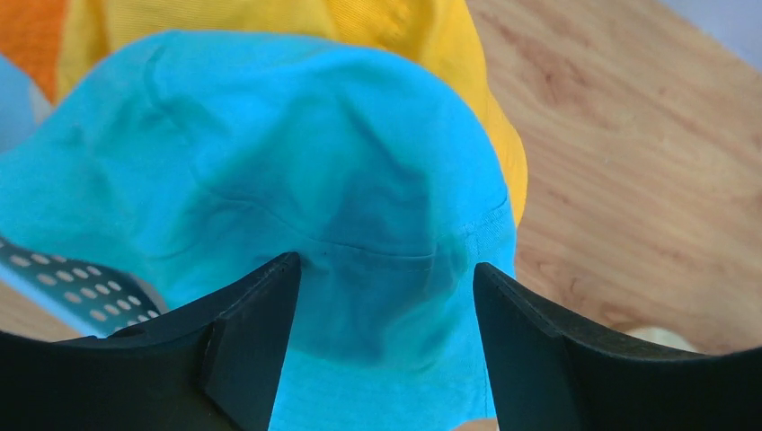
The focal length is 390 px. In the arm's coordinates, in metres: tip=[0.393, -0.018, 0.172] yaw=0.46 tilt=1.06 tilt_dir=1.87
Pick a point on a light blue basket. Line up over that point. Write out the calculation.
Light blue basket: pixel (81, 292)
Where the gripper would land: (384, 267)
Offset right in the image: about -0.143 m
Offset up in the image: about -0.015 m
Image right, in the arm's axes = (cos(yaw), sin(yaw)) = (cos(0.46), sin(0.46)) = (0.896, 0.444)
Image up, in the arm's axes = (-sin(yaw), cos(yaw)) = (-0.444, 0.896)
Move = offset right * image right + offset up * image up = -0.143 * (0.896, 0.444) + (-0.015) * (-0.444, 0.896) = (-0.121, -0.077) m
Target = tip + move = (0.393, -0.018) + (-0.121, -0.077) = (0.272, -0.095) m
Length of the move = sqrt((-0.121)^2 + (-0.077)^2) = 0.143 m
Lined up already (within 0.02 m)? 0.143 >= 0.02, so no
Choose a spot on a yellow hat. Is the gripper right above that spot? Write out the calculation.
Yellow hat: pixel (404, 27)
Where the gripper would land: (384, 267)
Offset right in the image: about 0.003 m
Offset up in the image: about 0.096 m
Image right, in the arm's axes = (cos(yaw), sin(yaw)) = (cos(0.46), sin(0.46)) = (0.896, 0.444)
Image up, in the arm's axes = (-sin(yaw), cos(yaw)) = (-0.444, 0.896)
Move = offset right * image right + offset up * image up = 0.003 * (0.896, 0.444) + 0.096 * (-0.444, 0.896) = (-0.040, 0.087) m
Target = tip + move = (0.393, -0.018) + (-0.040, 0.087) = (0.353, 0.069) m
Length of the move = sqrt((-0.040)^2 + 0.087^2) = 0.096 m
Lined up (within 0.02 m)? 0.096 >= 0.02, so no
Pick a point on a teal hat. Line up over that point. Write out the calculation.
Teal hat: pixel (270, 162)
Where the gripper would land: (384, 267)
Offset right in the image: about -0.045 m
Offset up in the image: about 0.036 m
Image right, in the arm's axes = (cos(yaw), sin(yaw)) = (cos(0.46), sin(0.46)) = (0.896, 0.444)
Image up, in the arm's axes = (-sin(yaw), cos(yaw)) = (-0.444, 0.896)
Move = offset right * image right + offset up * image up = -0.045 * (0.896, 0.444) + 0.036 * (-0.444, 0.896) = (-0.056, 0.012) m
Target = tip + move = (0.393, -0.018) + (-0.056, 0.012) = (0.337, -0.006) m
Length of the move = sqrt((-0.056)^2 + 0.012^2) = 0.057 m
Lined up already (within 0.02 m)? 0.057 >= 0.02, so no
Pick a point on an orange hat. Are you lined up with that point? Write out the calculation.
Orange hat: pixel (27, 36)
Where the gripper would land: (384, 267)
Offset right in the image: about -0.167 m
Offset up in the image: about 0.111 m
Image right, in the arm's axes = (cos(yaw), sin(yaw)) = (cos(0.46), sin(0.46)) = (0.896, 0.444)
Image up, in the arm's axes = (-sin(yaw), cos(yaw)) = (-0.444, 0.896)
Move = offset right * image right + offset up * image up = -0.167 * (0.896, 0.444) + 0.111 * (-0.444, 0.896) = (-0.199, 0.025) m
Target = tip + move = (0.393, -0.018) + (-0.199, 0.025) = (0.194, 0.007) m
Length of the move = sqrt((-0.199)^2 + 0.025^2) = 0.201 m
Lined up (within 0.02 m)? 0.201 >= 0.02, so no
